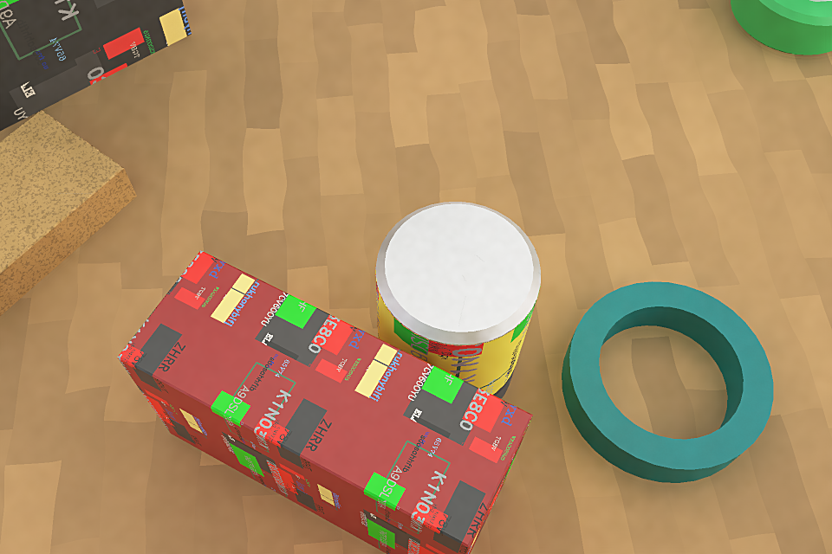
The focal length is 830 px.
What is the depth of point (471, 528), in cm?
32.3
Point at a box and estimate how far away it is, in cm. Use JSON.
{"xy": [324, 411], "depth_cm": 34.5}
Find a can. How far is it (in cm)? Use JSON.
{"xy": [458, 291], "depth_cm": 36.3}
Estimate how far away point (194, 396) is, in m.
0.346
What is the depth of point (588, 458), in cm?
44.0
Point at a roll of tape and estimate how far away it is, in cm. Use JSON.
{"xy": [705, 331], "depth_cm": 46.2}
